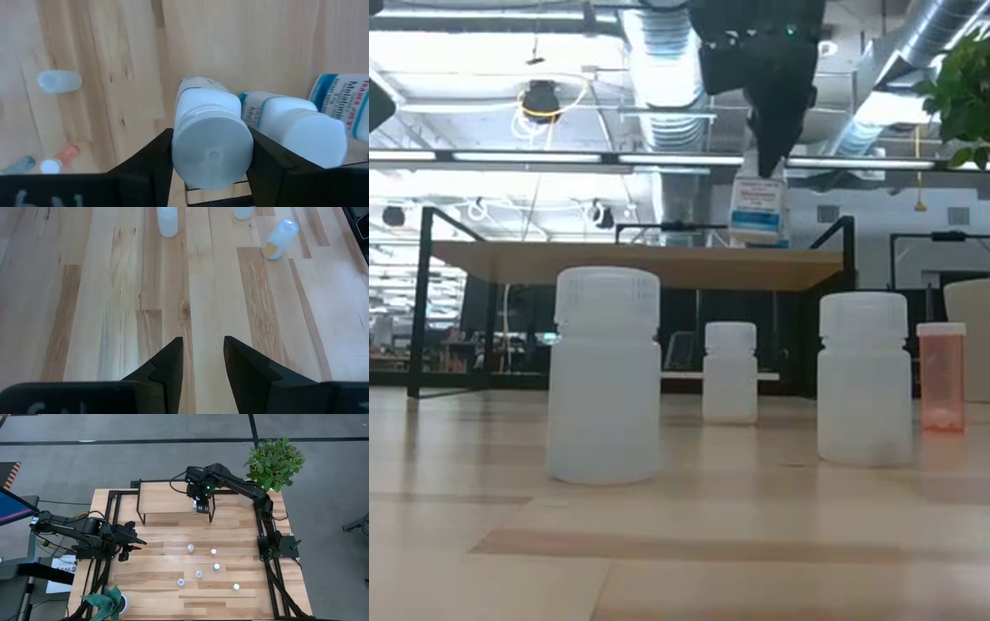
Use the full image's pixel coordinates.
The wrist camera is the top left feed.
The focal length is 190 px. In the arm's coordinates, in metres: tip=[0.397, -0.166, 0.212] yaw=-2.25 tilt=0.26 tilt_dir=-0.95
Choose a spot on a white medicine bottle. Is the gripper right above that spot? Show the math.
White medicine bottle: at (211, 147)
Where the gripper would land: (204, 136)
Offset right in the picture: about 0.000 m
Offset up in the picture: about 0.002 m
Picture right, in the arm's axes = (cos(yaw), sin(yaw)) = (cos(-2.25), sin(-2.25)) = (-0.628, -0.778)
Picture up, in the arm's axes = (-sin(yaw), cos(yaw)) = (0.778, -0.628)
Move = offset right * picture right + offset up * picture up = 0.000 * (-0.628, -0.778) + 0.002 * (0.778, -0.628) = (0.002, -0.001) m
Target = tip + move = (0.397, -0.166) + (0.002, -0.001) = (0.399, -0.167) m
Length of the move = sqrt(0.002^2 + (-0.001)^2) = 0.002 m
Lined up (within 0.02 m)? 0.002 < 0.02, so yes
